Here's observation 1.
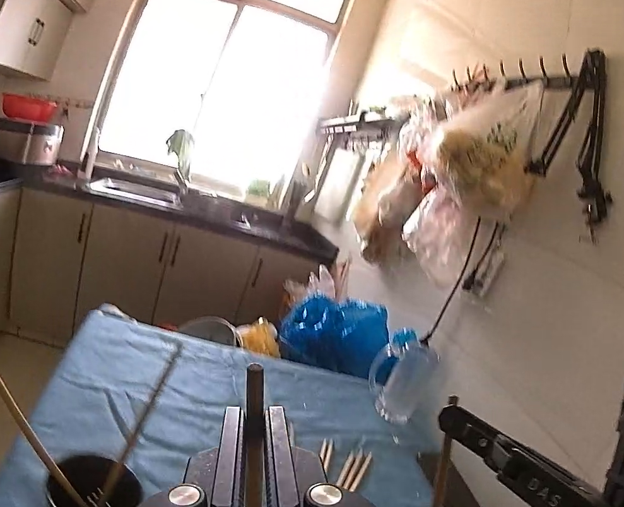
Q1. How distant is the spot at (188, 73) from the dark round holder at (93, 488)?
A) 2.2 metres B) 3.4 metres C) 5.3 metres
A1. A)

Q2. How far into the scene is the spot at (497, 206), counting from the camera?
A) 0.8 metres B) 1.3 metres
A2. A)

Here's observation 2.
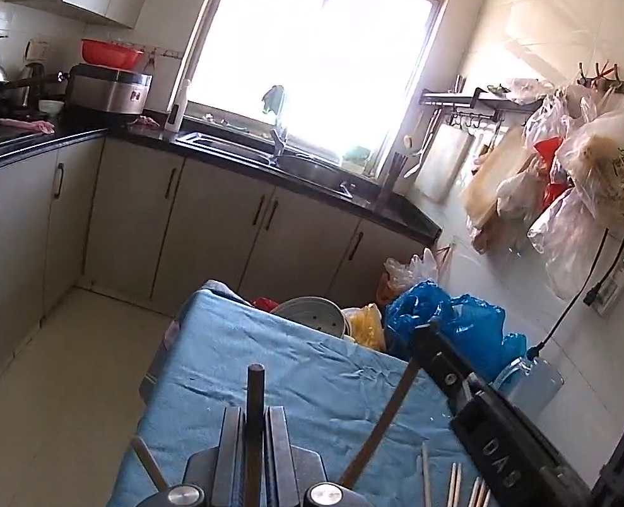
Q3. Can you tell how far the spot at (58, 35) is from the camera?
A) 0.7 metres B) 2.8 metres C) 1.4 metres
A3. C)

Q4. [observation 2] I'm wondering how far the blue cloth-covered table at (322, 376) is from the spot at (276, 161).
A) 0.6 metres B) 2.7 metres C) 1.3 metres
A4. C)

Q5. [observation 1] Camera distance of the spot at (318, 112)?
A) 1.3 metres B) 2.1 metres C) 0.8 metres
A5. B)

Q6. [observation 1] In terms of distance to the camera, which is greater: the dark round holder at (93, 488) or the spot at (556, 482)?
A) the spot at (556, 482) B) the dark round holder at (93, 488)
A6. B)

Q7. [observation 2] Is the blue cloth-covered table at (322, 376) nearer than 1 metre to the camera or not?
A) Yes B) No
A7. A)

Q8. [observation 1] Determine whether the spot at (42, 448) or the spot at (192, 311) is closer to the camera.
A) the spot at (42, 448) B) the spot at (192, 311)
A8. A)

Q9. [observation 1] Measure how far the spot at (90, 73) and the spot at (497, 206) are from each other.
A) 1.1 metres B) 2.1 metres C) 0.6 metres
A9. B)

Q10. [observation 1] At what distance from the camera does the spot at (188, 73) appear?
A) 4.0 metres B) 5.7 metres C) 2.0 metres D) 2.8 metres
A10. C)

